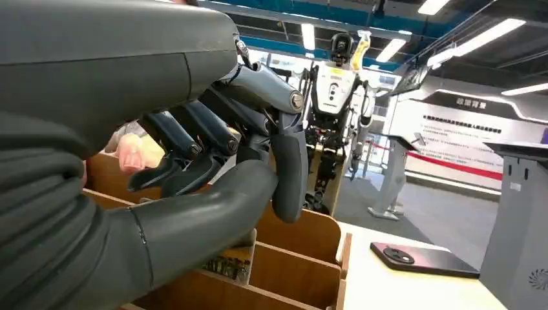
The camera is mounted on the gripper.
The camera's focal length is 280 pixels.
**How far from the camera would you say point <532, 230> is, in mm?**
About 1071 millimetres

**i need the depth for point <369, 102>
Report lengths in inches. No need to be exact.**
About 78 inches

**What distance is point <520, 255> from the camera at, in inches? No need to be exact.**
About 43 inches

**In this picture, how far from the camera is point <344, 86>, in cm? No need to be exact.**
About 192 centimetres

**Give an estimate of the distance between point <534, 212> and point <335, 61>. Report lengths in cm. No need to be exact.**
About 142 centimetres

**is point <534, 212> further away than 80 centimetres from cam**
Yes

